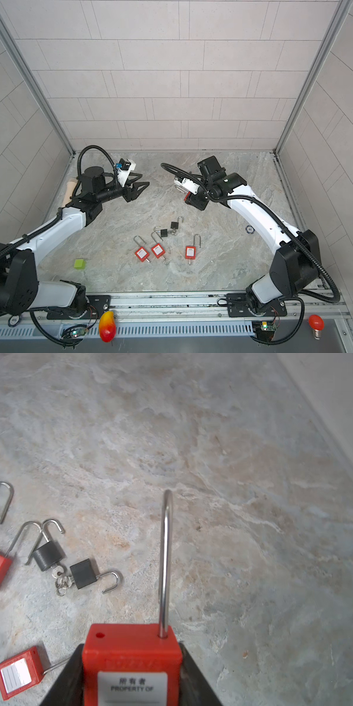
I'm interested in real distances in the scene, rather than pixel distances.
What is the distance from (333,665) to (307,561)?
0.139 m

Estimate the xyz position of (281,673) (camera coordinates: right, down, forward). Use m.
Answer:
(0.140, 0.188, 0.311)

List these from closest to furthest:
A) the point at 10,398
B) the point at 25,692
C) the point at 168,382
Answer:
1. the point at 25,692
2. the point at 10,398
3. the point at 168,382

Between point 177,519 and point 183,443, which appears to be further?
point 183,443

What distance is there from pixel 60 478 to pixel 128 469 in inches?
4.17

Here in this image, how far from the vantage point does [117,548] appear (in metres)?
0.278

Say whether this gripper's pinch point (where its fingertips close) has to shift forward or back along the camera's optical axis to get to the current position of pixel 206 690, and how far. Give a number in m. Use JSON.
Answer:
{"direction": "back", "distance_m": 0.020}

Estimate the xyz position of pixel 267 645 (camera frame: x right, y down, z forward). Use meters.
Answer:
(0.122, 0.155, 0.314)

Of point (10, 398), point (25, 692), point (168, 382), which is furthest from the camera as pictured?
point (168, 382)

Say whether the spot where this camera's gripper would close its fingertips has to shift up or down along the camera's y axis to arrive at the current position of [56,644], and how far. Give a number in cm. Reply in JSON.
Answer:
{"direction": "down", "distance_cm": 8.7}

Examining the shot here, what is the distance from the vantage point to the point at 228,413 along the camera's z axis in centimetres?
38.2

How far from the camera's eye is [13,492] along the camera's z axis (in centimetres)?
24.7

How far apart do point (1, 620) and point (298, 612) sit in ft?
1.381

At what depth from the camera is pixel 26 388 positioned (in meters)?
0.286

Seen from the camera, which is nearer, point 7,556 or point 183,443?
point 7,556

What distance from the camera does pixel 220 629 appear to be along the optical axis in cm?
29.8

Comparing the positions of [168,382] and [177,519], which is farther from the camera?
[168,382]

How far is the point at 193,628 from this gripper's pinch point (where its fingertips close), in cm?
21.7

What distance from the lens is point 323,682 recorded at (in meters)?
0.327

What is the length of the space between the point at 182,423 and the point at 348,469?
0.288 meters

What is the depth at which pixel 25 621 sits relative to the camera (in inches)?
8.63

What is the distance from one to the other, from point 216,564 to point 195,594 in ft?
0.177

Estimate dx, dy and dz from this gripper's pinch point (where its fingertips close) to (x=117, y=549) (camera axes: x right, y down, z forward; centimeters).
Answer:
(-6.2, -2.8, 18.9)

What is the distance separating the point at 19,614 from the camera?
21.8 cm

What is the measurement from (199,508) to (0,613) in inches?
12.51

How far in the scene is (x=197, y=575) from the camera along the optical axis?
0.305 m

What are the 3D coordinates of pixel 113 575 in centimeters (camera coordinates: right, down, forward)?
(-9.0, 6.2, 26.8)
